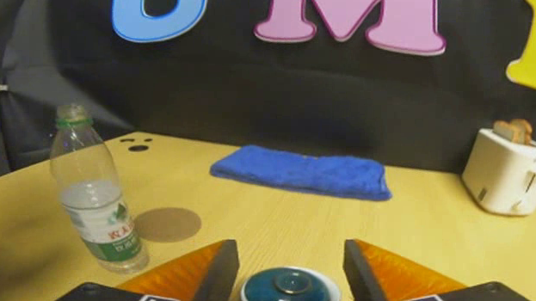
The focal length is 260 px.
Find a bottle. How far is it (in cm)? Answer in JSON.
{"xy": [82, 163], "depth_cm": 15.8}
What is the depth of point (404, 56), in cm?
42.6
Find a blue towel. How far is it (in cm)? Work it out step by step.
Location: (346, 176)
Endpoints: (217, 162), (384, 181)
Size in pixels = sqrt((384 - 217)^2 + (181 - 162)^2) = 168 px
True size: about 33.3 cm
Distance from the camera = focal length * true size / size in pixels = 260 * 33.3 / 168 = 51.5 cm
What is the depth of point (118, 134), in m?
0.666
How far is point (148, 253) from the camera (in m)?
0.249
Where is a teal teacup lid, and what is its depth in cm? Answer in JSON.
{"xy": [288, 292], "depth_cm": 18.6}
